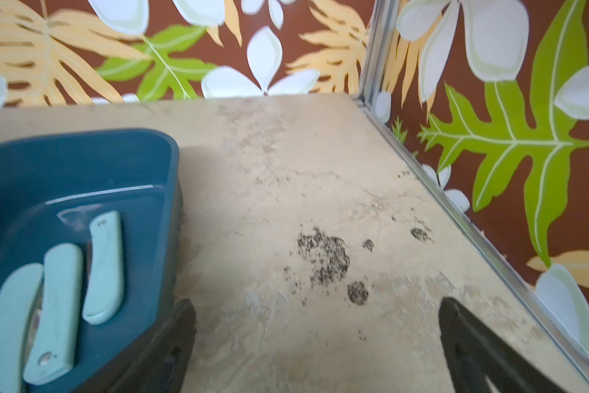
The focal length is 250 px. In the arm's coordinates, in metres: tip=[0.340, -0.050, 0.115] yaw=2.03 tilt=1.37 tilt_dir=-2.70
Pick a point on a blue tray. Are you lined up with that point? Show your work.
Blue tray: pixel (42, 184)
Going straight down, the gripper lands at: (303, 392)
Offset right in the picture: about -0.253 m
Offset up in the picture: about 0.131 m
Picture right, in the arm's axes = (cos(yaw), sin(yaw)) = (cos(2.03), sin(2.03)) = (-0.443, 0.896)
Picture up, in the arm's axes = (-sin(yaw), cos(yaw)) = (-0.896, -0.443)
Move = offset right * picture right + offset up * picture up = -0.253 * (-0.443, 0.896) + 0.131 * (-0.896, -0.443) = (-0.005, -0.285) m
Target = tip + move = (0.340, -0.050) + (-0.005, -0.285) = (0.335, -0.335) m
Distance to move = sqrt((-0.005)^2 + (-0.285)^2) = 0.285 m
Lined up (within 0.02 m)? 0.285 >= 0.02, so no
